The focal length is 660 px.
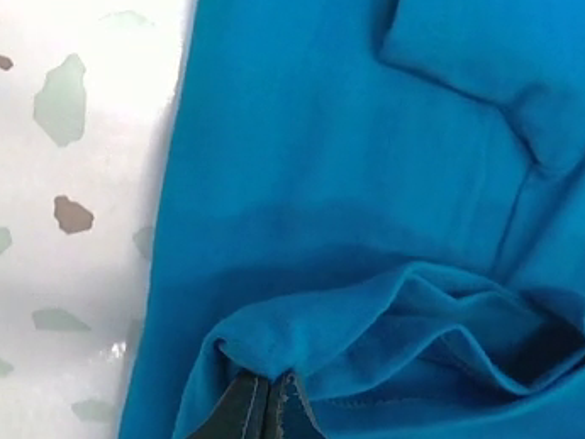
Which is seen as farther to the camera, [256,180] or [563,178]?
[563,178]

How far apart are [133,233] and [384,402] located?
0.088 m

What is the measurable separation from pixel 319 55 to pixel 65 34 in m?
0.065

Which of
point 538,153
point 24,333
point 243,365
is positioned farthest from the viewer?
point 538,153

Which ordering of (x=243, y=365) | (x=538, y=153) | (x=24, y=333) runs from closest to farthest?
(x=243, y=365), (x=24, y=333), (x=538, y=153)

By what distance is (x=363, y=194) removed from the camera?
0.196 metres

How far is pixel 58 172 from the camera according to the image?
0.171 meters

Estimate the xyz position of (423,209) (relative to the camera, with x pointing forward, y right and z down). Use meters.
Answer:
(0.203, 0.040, -0.003)

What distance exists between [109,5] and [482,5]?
98 mm

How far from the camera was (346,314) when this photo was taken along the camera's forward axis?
160 millimetres

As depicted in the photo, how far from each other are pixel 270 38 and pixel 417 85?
47mm

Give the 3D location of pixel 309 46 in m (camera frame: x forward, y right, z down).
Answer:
(0.182, 0.005, -0.046)

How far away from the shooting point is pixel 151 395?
0.605 ft

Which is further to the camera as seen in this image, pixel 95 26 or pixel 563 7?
pixel 563 7

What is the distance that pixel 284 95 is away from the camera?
18.2cm

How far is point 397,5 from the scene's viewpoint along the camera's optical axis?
186 mm

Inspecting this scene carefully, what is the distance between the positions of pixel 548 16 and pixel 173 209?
4.65 inches

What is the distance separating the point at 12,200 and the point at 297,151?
0.247 feet

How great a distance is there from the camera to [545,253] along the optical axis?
0.715 ft

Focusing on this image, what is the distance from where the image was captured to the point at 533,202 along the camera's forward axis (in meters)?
0.218

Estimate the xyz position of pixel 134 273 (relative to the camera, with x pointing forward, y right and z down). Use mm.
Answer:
(182, -43, 15)

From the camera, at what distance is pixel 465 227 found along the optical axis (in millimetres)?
209

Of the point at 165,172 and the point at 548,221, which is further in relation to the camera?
the point at 548,221
